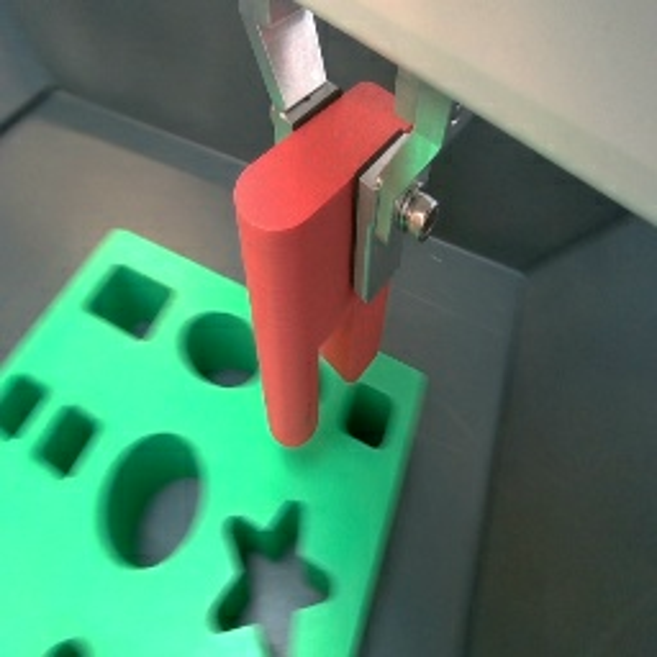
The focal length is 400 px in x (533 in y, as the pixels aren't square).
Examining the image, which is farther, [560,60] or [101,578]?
[101,578]

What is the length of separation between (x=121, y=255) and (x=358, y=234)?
0.218 metres

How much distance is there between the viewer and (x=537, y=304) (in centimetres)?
30.4

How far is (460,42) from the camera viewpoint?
70 mm

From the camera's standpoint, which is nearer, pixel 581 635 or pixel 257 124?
pixel 581 635

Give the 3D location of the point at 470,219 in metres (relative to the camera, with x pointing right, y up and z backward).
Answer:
(0.126, 0.069, -0.335)

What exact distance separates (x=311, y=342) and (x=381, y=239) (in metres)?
0.035

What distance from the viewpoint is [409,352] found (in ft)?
0.986

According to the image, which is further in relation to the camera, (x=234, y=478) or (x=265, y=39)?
(x=234, y=478)

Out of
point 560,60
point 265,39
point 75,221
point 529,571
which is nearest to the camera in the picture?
point 560,60

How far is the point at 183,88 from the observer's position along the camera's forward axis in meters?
0.380

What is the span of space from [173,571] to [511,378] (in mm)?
235

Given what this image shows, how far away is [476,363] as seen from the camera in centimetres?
29.7

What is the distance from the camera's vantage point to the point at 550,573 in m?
0.197

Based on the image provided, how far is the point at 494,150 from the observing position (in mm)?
303

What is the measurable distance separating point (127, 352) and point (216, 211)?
0.160 meters

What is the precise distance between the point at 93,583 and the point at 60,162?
342 mm

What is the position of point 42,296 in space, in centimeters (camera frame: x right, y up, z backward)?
(-22.7, 1.9, -32.3)

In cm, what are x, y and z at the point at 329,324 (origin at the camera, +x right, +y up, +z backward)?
(0.3, 0.1, -13.9)

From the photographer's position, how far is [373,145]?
4.51 inches

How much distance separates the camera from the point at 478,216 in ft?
1.087

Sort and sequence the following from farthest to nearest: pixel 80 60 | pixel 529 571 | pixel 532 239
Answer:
pixel 80 60
pixel 532 239
pixel 529 571

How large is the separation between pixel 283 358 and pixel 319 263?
3.0cm
